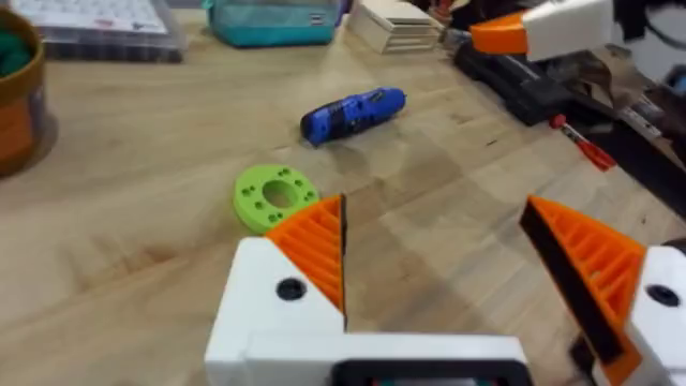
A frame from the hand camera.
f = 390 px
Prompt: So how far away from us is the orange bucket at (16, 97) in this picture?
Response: approx. 27.9 centimeters

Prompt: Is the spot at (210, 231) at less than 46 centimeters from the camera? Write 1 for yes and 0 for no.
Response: 1

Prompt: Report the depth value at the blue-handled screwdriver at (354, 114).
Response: approx. 52.1 centimeters

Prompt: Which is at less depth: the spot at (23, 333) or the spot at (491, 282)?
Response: the spot at (23, 333)

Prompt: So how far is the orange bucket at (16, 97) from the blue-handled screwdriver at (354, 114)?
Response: approx. 35.1 centimeters

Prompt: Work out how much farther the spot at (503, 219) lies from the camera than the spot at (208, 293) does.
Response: approx. 23.5 centimeters

